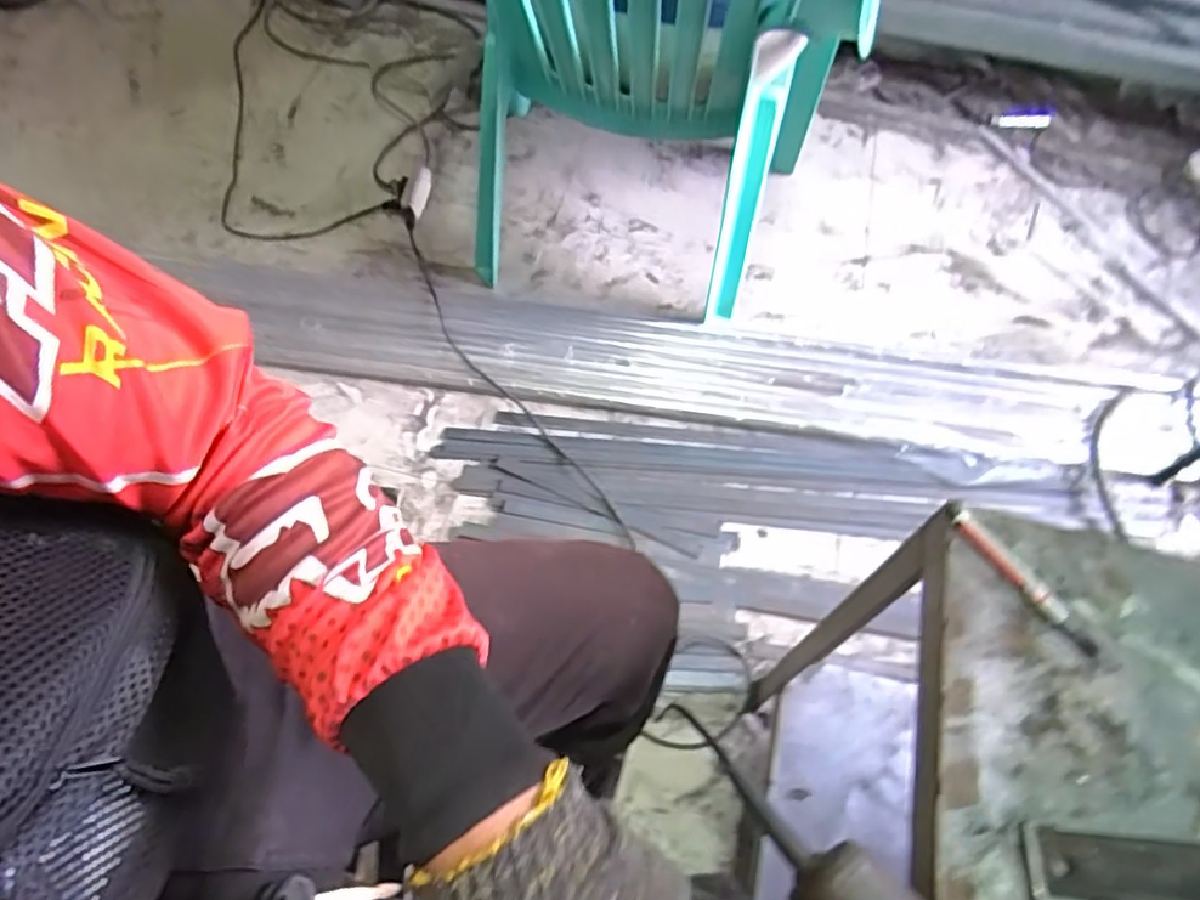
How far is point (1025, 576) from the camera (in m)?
0.487
